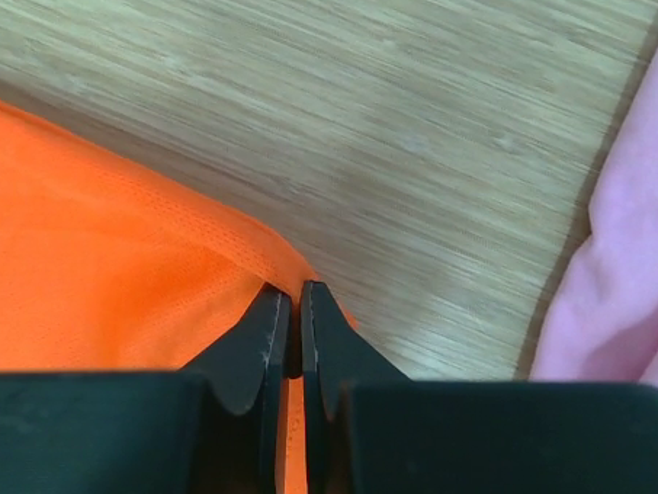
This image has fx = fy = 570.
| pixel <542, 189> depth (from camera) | 7.3 inches |
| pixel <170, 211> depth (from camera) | 6.6 inches |
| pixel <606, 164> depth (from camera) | 7.0 inches |
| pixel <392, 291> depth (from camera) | 7.4 inches |
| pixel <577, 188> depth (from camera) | 7.3 inches |
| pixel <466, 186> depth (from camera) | 7.3 inches |
